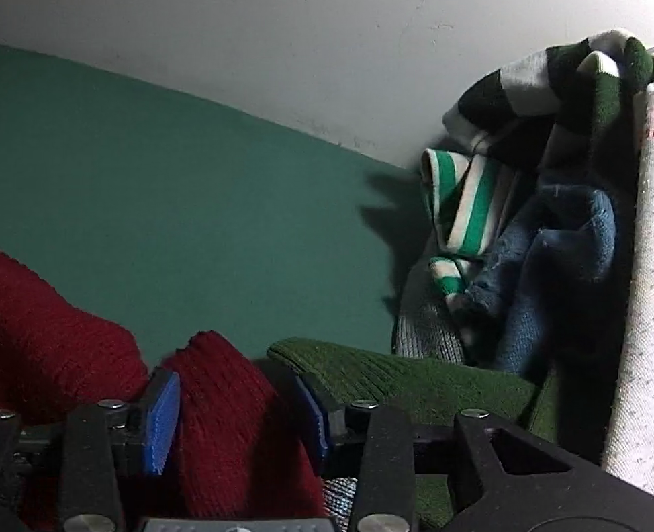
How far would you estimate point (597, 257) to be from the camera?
175 mm

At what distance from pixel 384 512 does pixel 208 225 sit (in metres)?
0.234

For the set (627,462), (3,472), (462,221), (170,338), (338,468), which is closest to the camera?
(3,472)

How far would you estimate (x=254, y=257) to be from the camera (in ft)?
0.885

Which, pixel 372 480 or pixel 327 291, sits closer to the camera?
pixel 372 480

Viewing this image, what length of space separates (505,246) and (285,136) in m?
0.213

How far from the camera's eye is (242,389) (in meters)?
0.146

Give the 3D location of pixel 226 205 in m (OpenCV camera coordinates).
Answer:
(-0.060, -0.037, 0.295)

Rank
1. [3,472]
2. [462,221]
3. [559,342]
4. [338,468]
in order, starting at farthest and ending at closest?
1. [462,221]
2. [559,342]
3. [338,468]
4. [3,472]

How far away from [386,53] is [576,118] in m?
0.170

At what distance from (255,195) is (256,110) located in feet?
0.385

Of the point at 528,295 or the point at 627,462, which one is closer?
the point at 627,462

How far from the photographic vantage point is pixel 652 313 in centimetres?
15.1

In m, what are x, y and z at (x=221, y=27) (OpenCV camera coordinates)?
(-0.077, -0.188, 0.356)

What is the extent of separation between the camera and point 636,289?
15.7cm

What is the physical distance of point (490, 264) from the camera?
22.7 cm

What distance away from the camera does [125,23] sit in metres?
0.363

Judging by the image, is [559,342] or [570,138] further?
[570,138]

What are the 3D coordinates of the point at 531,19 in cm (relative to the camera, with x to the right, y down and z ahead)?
(15.4, -17.3, 30.8)

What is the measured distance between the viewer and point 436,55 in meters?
0.341

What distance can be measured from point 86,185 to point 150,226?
0.053 m

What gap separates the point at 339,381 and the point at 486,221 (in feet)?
0.402

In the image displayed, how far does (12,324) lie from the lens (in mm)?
127
